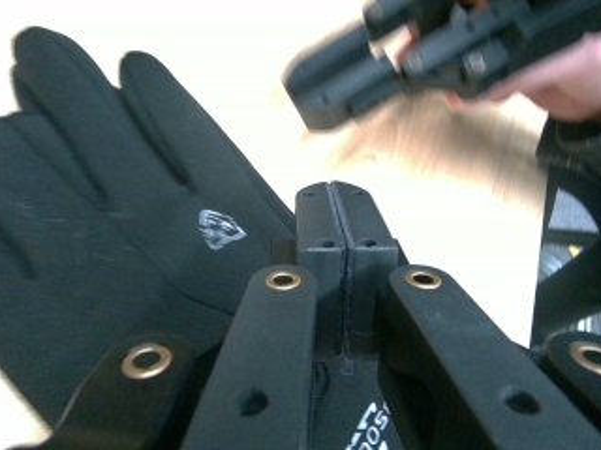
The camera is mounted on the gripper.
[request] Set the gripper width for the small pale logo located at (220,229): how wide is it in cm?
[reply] My estimate is 1.4 centimetres.
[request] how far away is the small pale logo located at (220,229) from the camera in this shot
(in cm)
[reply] That's 16.6 centimetres.
